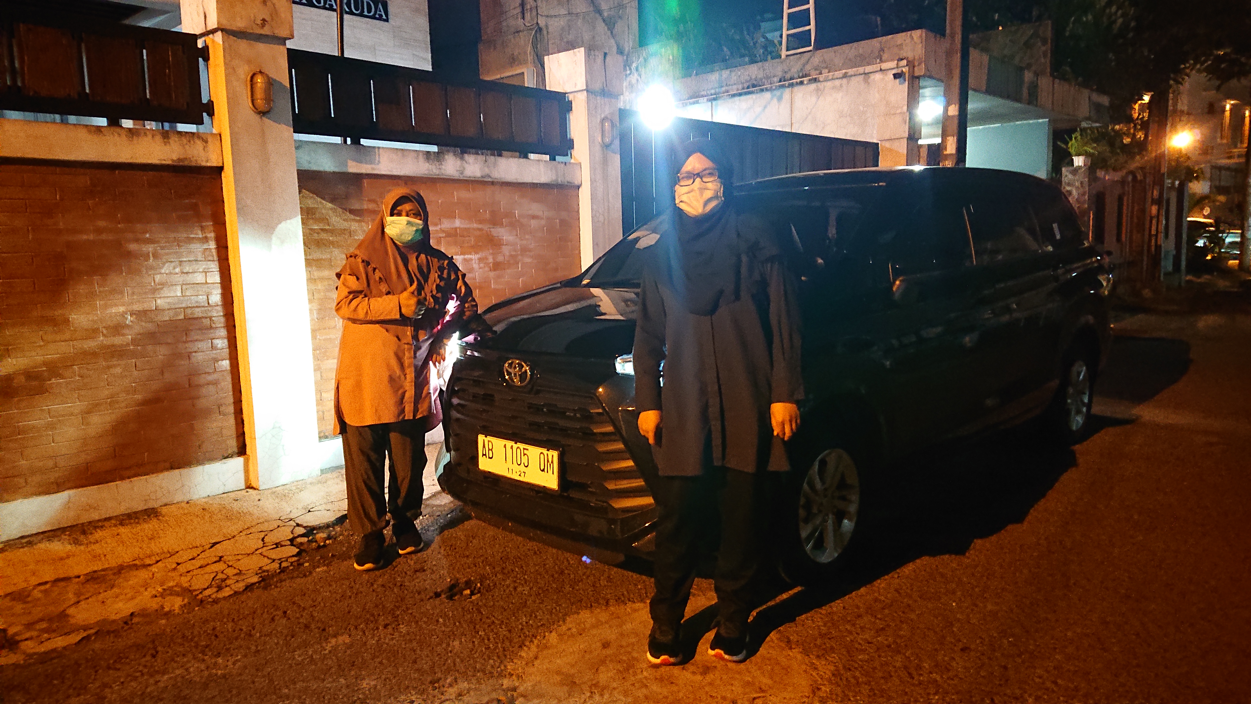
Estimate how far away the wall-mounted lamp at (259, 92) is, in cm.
528.5
